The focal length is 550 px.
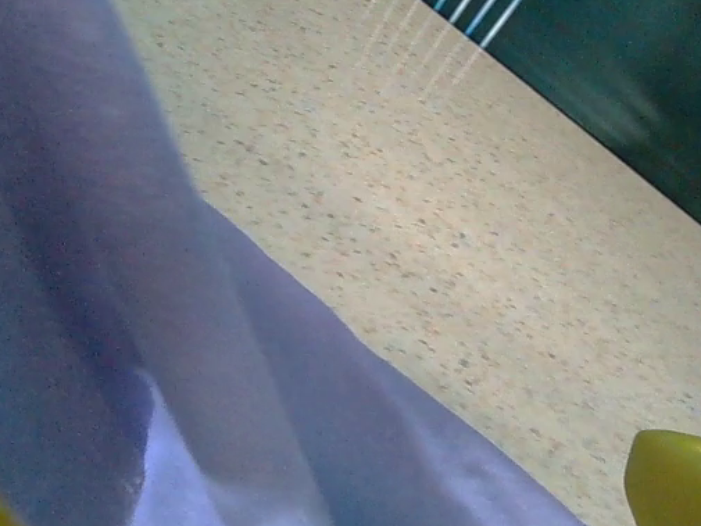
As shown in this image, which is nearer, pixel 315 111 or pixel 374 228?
pixel 374 228

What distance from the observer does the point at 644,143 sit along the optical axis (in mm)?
490

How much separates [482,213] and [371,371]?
0.520ft

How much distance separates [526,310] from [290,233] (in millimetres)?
137

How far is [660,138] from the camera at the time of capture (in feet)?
1.581

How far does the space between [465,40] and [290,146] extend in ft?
0.945

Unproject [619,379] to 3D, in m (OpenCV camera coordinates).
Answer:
(0.149, 0.064, 0.296)

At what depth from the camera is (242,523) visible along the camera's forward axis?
0.153 metres

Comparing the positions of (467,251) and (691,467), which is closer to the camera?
(691,467)

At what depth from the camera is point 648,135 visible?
485 mm

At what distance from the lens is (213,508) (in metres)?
0.152

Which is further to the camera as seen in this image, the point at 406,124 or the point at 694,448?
the point at 406,124

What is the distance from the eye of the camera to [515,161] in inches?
15.41

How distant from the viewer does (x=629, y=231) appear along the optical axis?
41.8 cm

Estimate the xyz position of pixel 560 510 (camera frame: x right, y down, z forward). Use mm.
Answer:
(80, 94, 204)

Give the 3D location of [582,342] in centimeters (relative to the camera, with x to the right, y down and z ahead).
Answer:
(12.9, 4.4, 29.9)

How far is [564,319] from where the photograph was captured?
0.995 ft

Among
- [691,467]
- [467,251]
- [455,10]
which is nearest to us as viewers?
[691,467]

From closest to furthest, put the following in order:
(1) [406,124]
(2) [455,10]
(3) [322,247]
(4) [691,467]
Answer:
(4) [691,467]
(3) [322,247]
(1) [406,124]
(2) [455,10]

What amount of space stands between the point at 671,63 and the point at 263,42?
34.9cm

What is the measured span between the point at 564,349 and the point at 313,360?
15.7 cm

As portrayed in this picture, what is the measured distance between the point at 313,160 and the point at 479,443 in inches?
6.17

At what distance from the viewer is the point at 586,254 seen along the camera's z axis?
0.362 m
